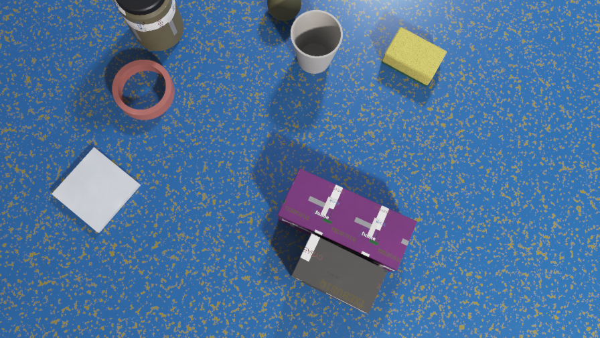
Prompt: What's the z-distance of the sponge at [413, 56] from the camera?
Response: 88 cm

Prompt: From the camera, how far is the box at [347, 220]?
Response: 79 cm

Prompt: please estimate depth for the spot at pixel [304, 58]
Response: 83 cm

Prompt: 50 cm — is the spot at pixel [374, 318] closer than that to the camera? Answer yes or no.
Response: no

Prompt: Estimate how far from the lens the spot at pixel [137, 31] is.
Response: 84 cm

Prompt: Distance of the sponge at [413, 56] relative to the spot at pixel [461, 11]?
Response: 14 cm

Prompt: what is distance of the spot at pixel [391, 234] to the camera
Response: 78 cm

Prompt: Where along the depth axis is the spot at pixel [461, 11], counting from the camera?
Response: 94 cm

